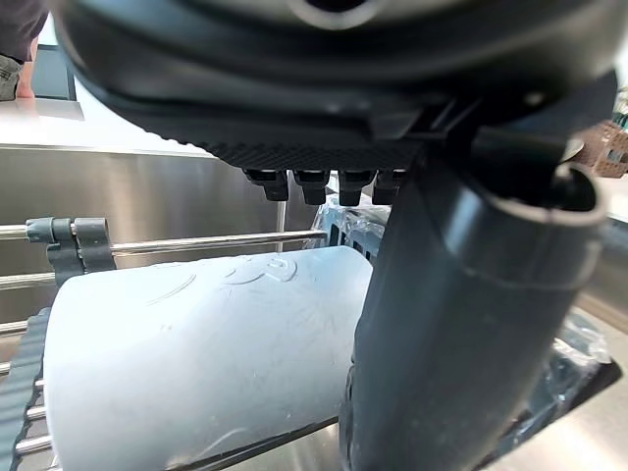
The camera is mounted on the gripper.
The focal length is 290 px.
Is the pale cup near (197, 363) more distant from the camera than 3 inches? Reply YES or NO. YES.
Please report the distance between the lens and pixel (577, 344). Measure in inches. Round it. 4 inches.
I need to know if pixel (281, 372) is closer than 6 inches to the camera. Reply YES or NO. YES.
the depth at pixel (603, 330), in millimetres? 310 millimetres.
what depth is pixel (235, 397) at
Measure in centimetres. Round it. 10 centimetres.
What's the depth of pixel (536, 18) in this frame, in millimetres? 36 millimetres.
